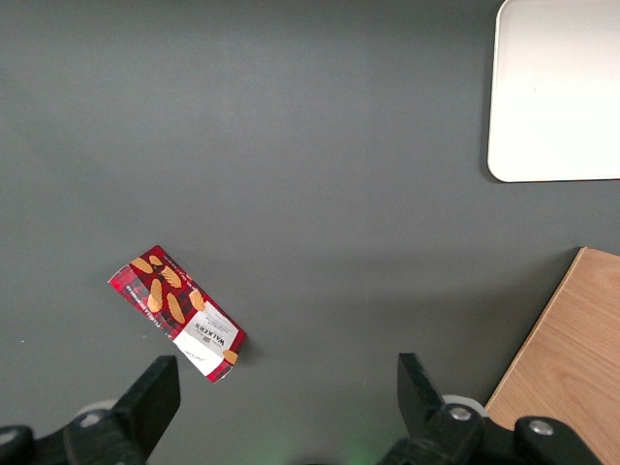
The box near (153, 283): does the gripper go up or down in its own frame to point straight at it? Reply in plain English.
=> For pointing at the box near (153, 283), the required vertical shift in the gripper frame is down.
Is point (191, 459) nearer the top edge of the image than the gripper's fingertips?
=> No.
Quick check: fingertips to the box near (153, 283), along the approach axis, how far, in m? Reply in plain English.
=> Projected onto the approach axis, the distance from the fingertips to the box near (153, 283) comes to 0.376m.
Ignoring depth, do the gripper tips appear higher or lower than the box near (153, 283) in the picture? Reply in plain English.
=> In the picture, the gripper tips appear lower than the box near (153, 283).
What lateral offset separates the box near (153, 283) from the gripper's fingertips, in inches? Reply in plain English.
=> Measured left/right from the fingertips, the box near (153, 283) sits 8.6in left.
